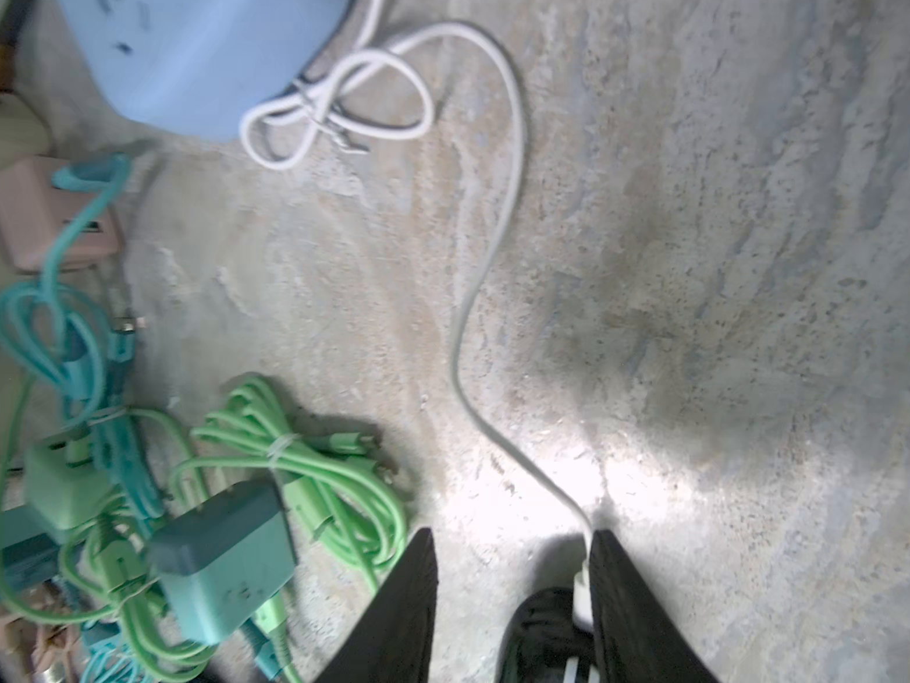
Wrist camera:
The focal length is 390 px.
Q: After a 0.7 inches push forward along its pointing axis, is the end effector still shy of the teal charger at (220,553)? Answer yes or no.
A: yes
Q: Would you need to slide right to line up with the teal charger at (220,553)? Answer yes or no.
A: no
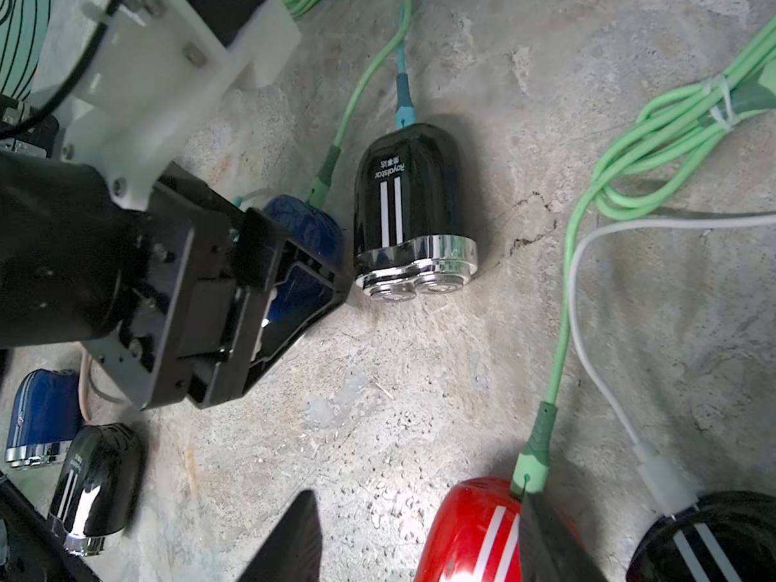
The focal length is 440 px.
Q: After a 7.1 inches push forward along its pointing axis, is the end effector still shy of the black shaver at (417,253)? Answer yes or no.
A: no
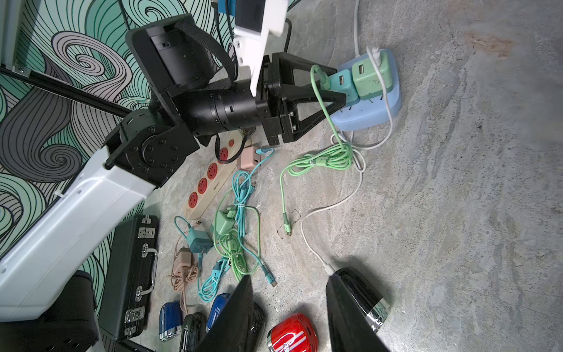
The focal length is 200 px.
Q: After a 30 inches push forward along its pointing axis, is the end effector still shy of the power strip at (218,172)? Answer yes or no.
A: no
